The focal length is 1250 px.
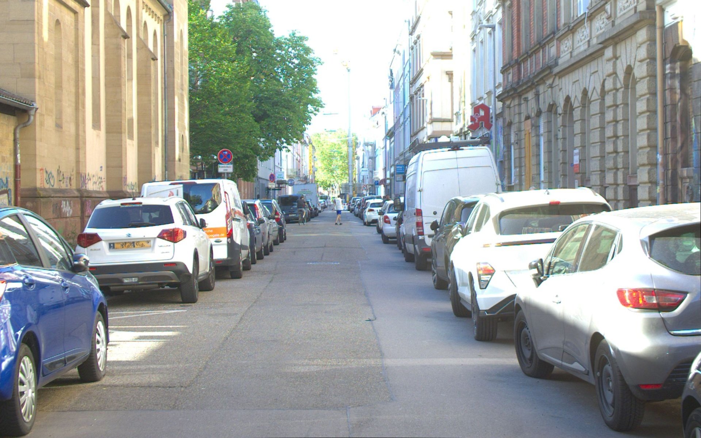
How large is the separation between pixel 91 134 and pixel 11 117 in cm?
602

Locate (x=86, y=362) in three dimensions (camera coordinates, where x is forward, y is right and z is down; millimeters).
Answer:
(10195, -2132, 1198)

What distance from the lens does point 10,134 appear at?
25.1 m

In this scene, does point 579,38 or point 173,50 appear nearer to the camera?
point 579,38

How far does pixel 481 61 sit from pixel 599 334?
44283 millimetres

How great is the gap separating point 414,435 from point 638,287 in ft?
5.69

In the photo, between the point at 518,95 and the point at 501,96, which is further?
the point at 501,96

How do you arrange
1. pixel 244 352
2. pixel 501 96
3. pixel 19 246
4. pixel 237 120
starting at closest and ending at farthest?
pixel 19 246 < pixel 244 352 < pixel 501 96 < pixel 237 120

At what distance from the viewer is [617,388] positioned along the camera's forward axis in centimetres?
821

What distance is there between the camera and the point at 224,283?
73.0ft

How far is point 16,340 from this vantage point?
25.4 ft

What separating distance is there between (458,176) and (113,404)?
18.0 m

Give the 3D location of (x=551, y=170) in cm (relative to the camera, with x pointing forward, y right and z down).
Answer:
(3522, 574, -123)

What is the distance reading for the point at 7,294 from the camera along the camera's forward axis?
25.7 ft

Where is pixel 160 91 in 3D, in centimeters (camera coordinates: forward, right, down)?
(4331, -649, -425)

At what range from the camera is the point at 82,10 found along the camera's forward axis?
100.0 ft

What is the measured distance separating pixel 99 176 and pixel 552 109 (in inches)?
496

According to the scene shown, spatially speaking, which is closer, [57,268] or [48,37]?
[57,268]

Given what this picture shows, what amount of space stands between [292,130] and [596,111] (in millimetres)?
38467

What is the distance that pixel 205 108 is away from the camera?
2268 inches

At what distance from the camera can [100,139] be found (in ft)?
114

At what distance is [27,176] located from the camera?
2622 cm

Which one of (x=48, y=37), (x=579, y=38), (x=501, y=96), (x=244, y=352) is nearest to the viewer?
(x=244, y=352)
